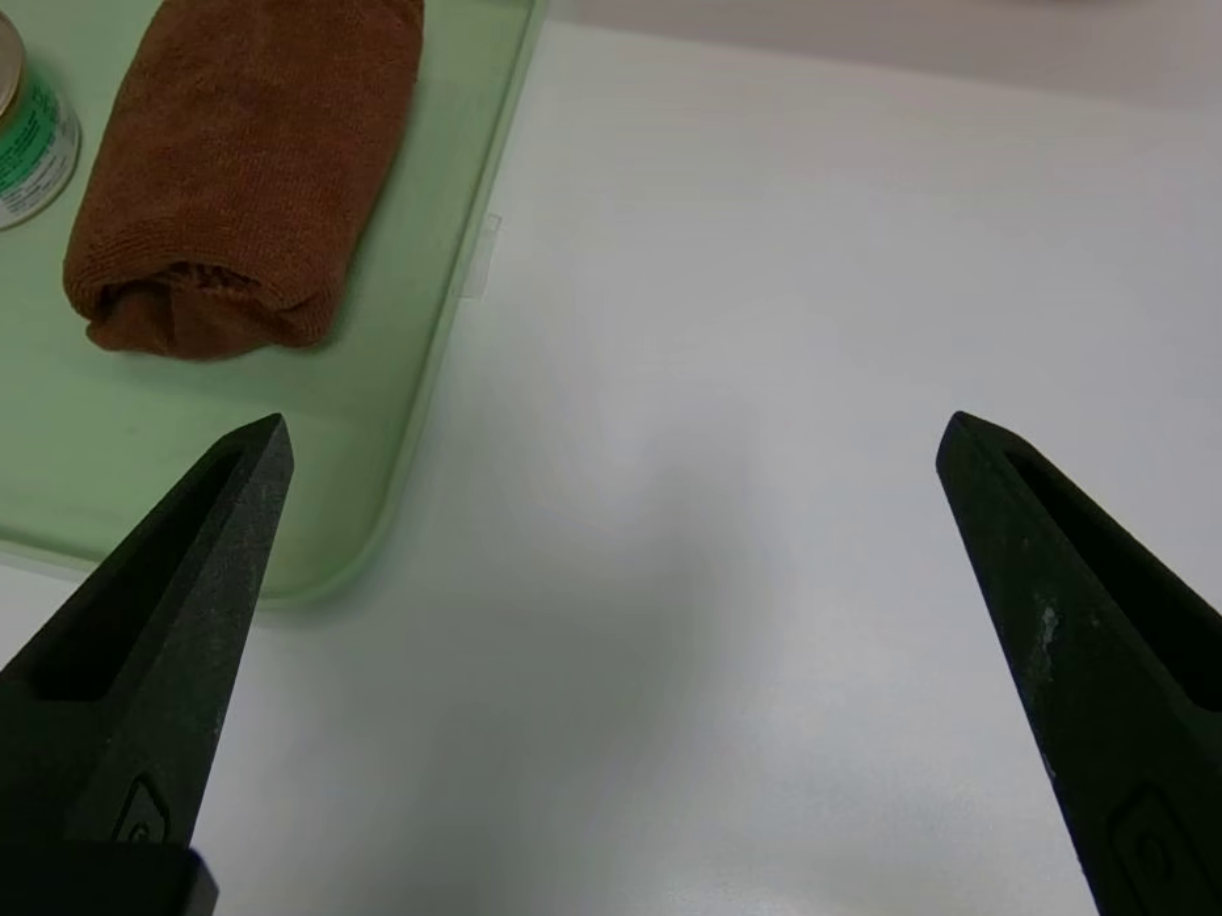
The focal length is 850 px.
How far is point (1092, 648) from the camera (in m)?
0.080
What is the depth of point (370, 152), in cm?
23.1
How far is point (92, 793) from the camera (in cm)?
6.4
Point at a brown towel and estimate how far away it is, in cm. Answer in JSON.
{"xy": [253, 129], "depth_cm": 21.1}
